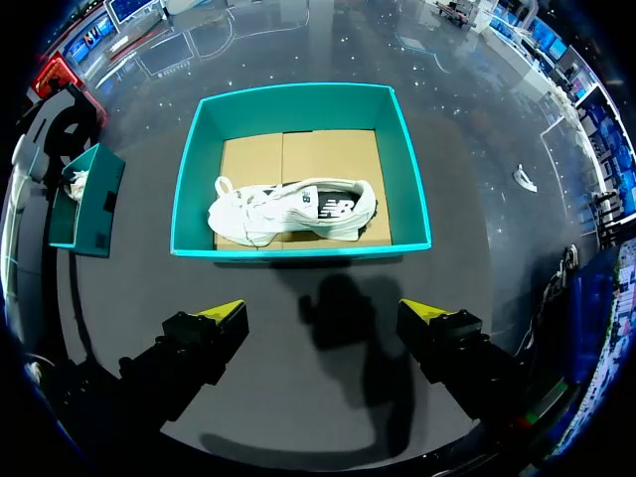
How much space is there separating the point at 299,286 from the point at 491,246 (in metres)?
0.471

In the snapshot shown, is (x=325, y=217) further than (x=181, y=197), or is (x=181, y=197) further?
(x=325, y=217)

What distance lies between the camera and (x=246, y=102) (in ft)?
1.099

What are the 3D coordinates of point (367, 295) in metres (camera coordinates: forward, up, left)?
(0.377, -0.125, -0.084)

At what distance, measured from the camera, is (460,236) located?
40.7cm

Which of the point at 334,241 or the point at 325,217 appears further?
the point at 334,241

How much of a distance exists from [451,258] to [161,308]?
2.168ft

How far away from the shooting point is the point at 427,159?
1.455 feet

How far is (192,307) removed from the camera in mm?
359

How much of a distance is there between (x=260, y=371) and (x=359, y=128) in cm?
56.3

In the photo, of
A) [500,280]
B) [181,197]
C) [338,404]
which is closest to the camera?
[181,197]

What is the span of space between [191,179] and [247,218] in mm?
126

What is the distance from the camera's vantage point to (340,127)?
438mm

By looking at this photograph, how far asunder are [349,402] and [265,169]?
0.524 meters

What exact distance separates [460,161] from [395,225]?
0.293 meters

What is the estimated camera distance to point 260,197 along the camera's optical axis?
0.320m

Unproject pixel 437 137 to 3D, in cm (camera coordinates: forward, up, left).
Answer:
(46.1, 24.2, -30.4)

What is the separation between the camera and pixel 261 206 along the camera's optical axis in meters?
0.308

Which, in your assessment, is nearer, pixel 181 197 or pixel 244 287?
pixel 181 197

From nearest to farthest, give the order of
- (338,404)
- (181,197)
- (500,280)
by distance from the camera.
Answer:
(181,197)
(338,404)
(500,280)

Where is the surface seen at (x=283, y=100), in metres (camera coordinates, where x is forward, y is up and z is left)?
(0.346, 0.245, 0.074)

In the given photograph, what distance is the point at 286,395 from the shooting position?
1.073ft

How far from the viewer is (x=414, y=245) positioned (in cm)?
25.6
